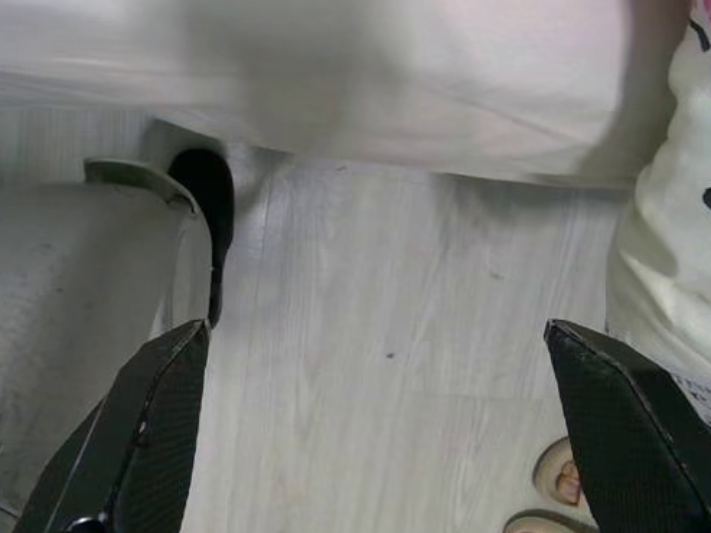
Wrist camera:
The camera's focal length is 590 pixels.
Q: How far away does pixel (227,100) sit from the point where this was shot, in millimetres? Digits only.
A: 195
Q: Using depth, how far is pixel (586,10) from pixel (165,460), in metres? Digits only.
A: 0.170
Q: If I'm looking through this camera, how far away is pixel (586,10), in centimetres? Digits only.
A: 17.7
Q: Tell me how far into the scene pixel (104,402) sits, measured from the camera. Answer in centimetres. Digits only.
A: 8.1
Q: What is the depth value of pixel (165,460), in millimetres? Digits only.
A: 83
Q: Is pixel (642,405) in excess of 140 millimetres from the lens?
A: Nope.
